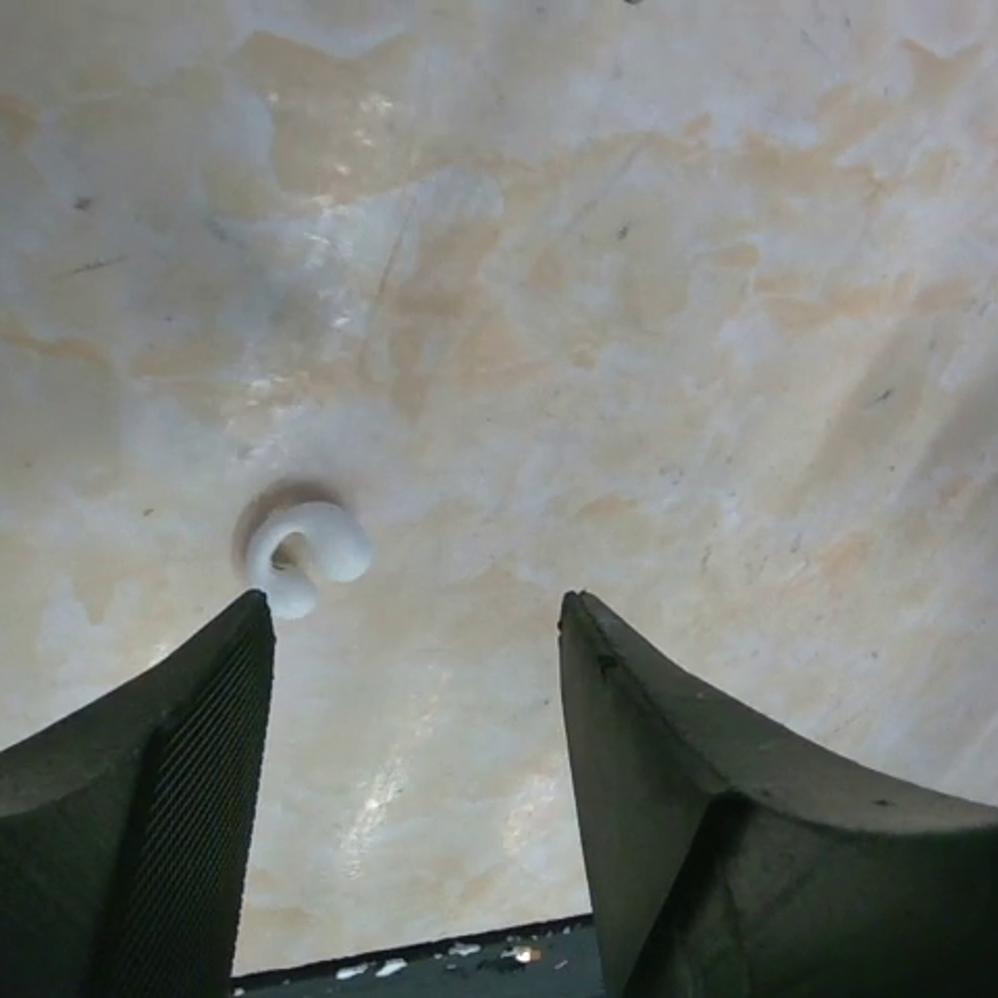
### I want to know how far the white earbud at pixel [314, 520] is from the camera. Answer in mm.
196 millimetres.

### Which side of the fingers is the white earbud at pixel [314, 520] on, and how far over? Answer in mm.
Left by 23 millimetres.

